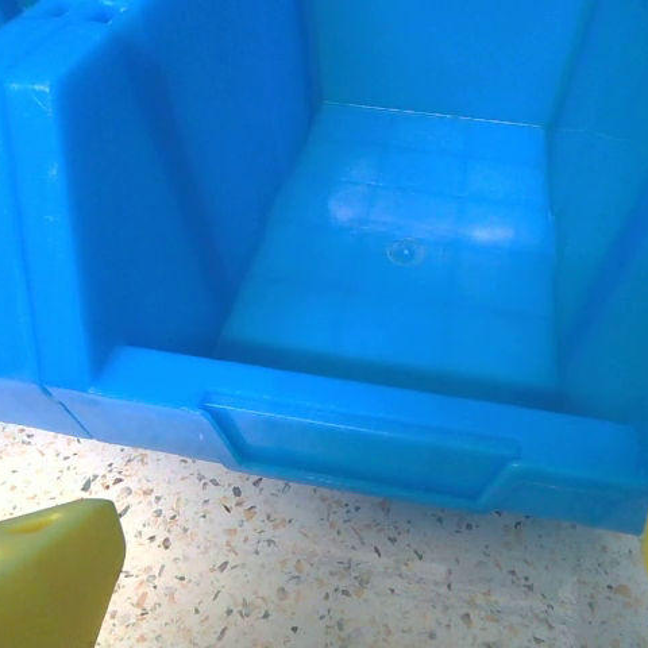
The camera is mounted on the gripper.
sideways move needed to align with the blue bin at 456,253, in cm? right by 3.4 cm
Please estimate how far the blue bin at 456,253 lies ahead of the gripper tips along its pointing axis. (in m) 0.151 m
